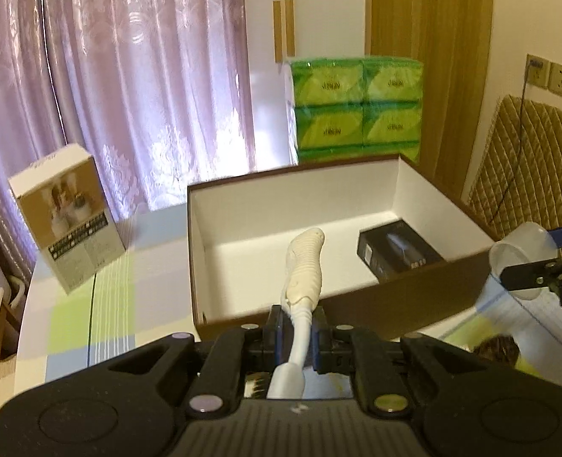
In this photo, of the surface at (450,381) and the toothbrush seen at (304,270), the one closer to the camera is the surface at (450,381).
Of the surface at (39,301) and the surface at (115,131), the one with the larger depth is the surface at (115,131).
Along the camera's viewing axis, the surface at (546,267) is 15.1 cm out.
The distance between the camera and the surface at (186,246) comes out to 50.7 cm.
The real-world distance between the toothbrush seen at (304,270) and the surface at (503,15) is approximately 103.6 cm.
The depth of the surface at (273,114) is 135.7 cm.
Seen from the camera, the surface at (503,15) lies at a depth of 60.5 cm.
Straight-line distance, the surface at (546,267) to the surface at (273,114): 133.6 cm.
